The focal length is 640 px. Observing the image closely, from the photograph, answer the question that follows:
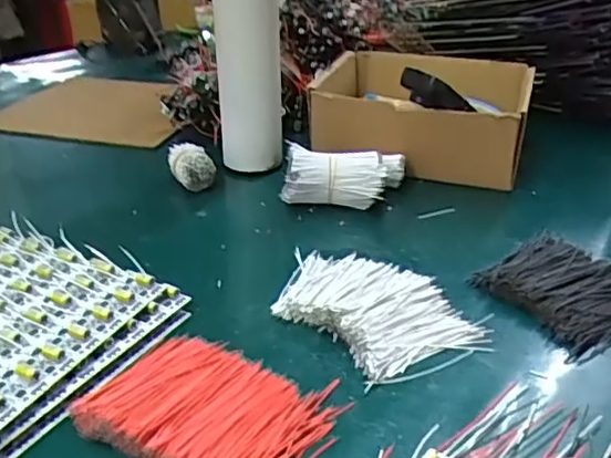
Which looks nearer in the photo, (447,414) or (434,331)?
(447,414)

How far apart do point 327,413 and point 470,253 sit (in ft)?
0.740

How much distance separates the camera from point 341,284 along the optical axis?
47.6 centimetres

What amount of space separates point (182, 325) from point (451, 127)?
0.330 m

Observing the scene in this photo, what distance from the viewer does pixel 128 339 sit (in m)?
0.419

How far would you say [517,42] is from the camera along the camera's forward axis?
32.13 inches

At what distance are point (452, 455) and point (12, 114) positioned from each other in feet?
2.759

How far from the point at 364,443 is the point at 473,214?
308mm

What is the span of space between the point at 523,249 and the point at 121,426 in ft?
1.102

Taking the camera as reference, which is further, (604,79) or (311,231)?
(604,79)

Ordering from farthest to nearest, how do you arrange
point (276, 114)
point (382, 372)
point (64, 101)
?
point (64, 101), point (276, 114), point (382, 372)

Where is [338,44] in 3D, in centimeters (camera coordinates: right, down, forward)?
(4.4, -25.0, 86.1)

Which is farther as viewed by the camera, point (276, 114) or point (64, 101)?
point (64, 101)

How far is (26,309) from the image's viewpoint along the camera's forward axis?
0.424 meters

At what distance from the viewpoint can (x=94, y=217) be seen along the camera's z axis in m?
0.597

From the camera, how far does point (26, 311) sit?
0.421m

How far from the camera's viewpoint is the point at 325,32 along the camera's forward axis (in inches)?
33.38

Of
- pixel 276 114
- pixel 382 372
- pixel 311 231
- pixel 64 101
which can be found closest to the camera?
pixel 382 372

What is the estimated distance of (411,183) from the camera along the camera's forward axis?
663 millimetres

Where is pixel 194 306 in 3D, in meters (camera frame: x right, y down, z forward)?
(-0.082, 0.057, 0.467)

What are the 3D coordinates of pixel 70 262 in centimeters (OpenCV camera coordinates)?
(-17.7, 2.5, 47.8)

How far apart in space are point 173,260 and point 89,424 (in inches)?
7.91

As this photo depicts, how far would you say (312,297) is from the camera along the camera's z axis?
46.1cm
